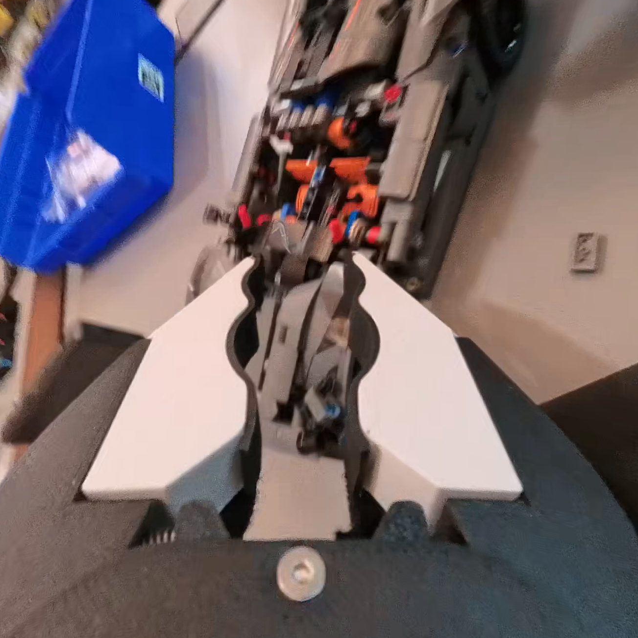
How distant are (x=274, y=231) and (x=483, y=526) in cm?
16.0

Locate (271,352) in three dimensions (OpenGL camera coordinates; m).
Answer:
(-0.022, -0.014, -0.174)

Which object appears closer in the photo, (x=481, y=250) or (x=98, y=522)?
(x=98, y=522)

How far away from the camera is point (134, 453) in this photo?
2.66 inches

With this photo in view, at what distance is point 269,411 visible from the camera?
17.2 centimetres

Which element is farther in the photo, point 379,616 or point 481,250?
point 481,250

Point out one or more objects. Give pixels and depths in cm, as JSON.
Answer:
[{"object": "grey Lego car", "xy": [420, 144], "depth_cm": 15.5}]

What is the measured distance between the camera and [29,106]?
0.490m

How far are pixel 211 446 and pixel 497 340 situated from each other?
0.136 m

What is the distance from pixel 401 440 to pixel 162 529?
4.2 centimetres

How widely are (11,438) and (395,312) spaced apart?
349 mm

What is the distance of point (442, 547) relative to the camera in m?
0.054

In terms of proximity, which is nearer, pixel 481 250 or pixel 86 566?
pixel 86 566

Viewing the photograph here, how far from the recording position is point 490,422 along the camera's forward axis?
0.247ft

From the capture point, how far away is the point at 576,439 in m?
0.131

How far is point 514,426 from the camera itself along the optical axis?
7.5 cm

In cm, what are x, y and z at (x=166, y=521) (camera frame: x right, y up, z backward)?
(-2.5, -3.3, -6.5)

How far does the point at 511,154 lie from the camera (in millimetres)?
182
